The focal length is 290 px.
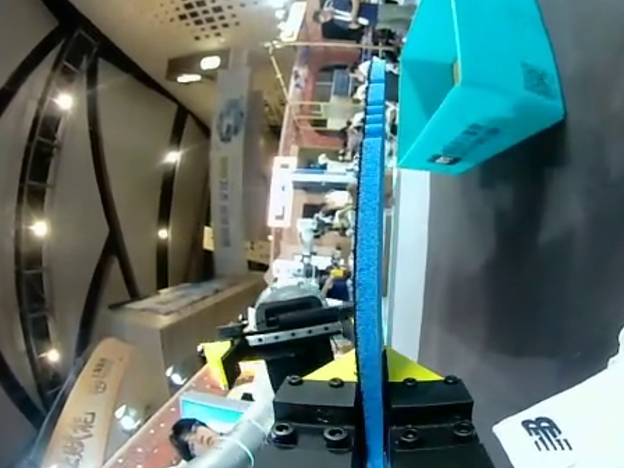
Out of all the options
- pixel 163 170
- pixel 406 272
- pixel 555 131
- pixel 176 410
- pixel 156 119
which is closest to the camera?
pixel 555 131

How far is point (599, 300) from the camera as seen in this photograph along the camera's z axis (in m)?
0.17

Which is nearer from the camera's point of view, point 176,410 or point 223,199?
point 176,410

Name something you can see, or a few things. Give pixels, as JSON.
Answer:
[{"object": "insole", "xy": [368, 220]}]

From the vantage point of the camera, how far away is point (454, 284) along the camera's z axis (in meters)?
0.57

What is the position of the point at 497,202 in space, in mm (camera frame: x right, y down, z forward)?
(293, -53, 397)

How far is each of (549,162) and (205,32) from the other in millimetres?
7037

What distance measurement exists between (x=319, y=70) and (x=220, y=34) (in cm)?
243.9

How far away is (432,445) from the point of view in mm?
56

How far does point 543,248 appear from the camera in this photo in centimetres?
27.1

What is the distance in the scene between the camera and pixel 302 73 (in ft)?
19.32

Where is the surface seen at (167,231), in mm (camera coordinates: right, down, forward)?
(-3745, -75, 6915)

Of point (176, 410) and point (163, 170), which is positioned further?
point (163, 170)

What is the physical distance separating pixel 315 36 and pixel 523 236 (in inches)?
253.65

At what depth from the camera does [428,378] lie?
0.08 m

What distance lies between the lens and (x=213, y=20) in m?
4.82

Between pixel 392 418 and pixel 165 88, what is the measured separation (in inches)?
320.49

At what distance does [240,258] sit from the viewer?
748.8cm
